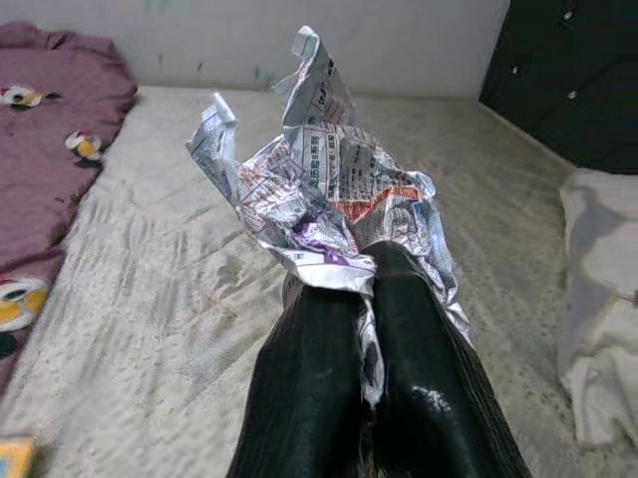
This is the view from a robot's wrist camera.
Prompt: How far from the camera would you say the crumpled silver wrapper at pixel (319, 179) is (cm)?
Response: 10.4 centimetres

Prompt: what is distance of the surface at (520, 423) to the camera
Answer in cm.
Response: 47.6 centimetres

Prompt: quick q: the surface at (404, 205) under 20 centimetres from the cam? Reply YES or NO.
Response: YES

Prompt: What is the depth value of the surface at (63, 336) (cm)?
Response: 51.1 centimetres

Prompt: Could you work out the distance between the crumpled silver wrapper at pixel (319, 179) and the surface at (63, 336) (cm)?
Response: 53.9 centimetres

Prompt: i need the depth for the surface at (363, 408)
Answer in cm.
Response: 6.2 centimetres

